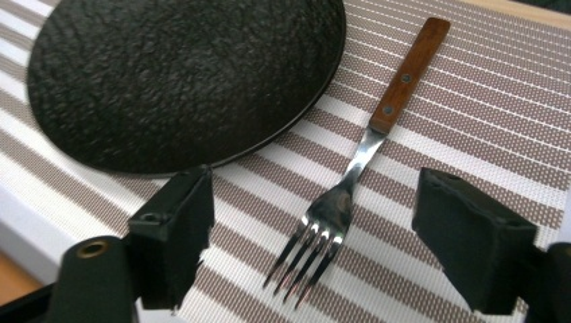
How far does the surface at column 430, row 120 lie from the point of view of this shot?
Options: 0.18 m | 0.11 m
0.18 m
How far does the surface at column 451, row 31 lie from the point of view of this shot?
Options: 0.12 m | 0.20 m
0.20 m
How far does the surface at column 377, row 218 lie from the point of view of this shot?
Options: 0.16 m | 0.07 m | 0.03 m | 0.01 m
0.16 m
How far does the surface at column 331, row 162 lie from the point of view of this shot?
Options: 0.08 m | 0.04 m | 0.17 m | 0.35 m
0.17 m
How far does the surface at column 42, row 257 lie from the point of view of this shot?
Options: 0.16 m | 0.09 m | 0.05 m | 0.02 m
0.16 m
